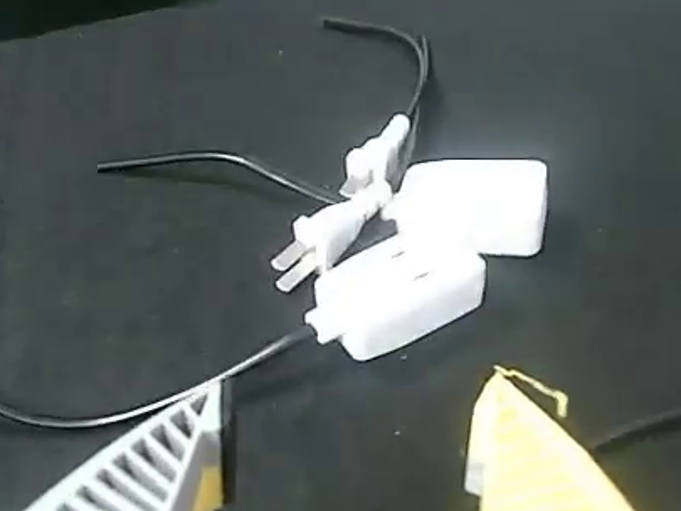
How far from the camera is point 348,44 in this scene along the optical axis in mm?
379

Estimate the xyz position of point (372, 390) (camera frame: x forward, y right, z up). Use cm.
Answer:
(23.8, 1.0, -4.2)

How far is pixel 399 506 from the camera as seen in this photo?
0.694 ft

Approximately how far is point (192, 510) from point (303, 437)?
0.418 ft

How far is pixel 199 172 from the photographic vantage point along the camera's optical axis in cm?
31.7

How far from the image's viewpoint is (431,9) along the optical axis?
0.40 m

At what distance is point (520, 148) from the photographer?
317 mm

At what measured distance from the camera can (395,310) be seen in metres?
0.24

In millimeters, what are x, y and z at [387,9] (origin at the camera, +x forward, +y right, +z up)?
(399, 24, 126)

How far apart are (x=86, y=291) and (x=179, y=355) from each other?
0.162 feet

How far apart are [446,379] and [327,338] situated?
0.04 meters

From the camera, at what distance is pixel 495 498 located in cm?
10.0

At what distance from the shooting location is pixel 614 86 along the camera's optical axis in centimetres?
34.2

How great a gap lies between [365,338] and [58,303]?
4.53 inches

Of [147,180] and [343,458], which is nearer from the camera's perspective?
[343,458]

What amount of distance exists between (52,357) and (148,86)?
0.527 ft

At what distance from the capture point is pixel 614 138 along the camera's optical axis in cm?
31.8

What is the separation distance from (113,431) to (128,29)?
24.9 cm

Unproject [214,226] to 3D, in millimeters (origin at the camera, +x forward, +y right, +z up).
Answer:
(294, -49, 11)

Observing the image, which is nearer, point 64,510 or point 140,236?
point 64,510

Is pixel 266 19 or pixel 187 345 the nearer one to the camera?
pixel 187 345

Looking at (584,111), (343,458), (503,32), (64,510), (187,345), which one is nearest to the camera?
(64,510)

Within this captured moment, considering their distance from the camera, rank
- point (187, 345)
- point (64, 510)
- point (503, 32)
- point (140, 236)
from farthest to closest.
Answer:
point (503, 32) → point (140, 236) → point (187, 345) → point (64, 510)
